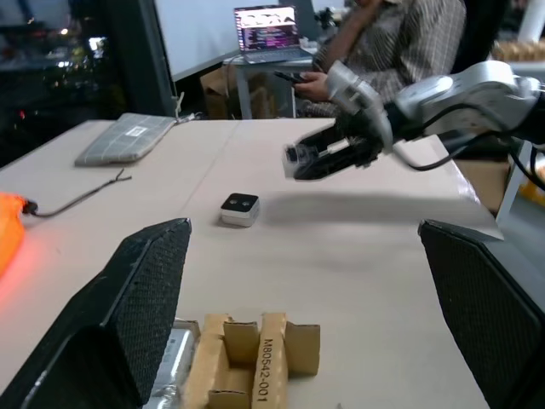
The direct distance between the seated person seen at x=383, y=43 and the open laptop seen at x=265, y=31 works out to 71.2 cm.
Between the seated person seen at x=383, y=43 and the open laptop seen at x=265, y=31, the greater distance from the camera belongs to the open laptop.
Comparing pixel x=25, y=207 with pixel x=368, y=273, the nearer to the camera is pixel x=368, y=273.
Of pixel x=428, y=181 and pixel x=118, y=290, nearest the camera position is pixel x=118, y=290.
